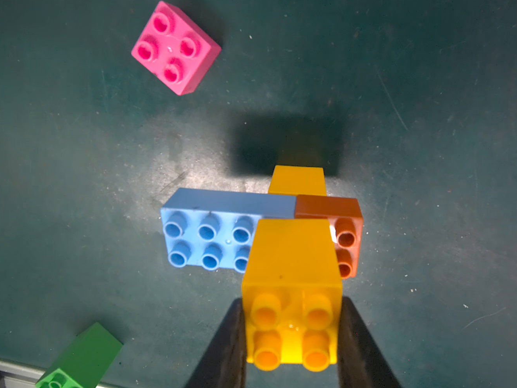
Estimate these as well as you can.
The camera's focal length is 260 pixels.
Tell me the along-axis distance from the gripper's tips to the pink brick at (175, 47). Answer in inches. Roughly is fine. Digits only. 3
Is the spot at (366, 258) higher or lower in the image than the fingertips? higher
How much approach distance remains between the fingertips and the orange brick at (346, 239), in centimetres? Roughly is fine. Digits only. 3
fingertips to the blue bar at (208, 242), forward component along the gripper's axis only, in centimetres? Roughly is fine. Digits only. 4
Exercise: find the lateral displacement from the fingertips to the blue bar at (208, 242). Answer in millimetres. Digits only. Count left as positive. +38
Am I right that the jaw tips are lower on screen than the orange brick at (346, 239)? yes
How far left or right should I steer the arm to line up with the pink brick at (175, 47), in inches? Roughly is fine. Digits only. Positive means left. +2
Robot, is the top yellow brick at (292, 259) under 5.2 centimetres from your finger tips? yes
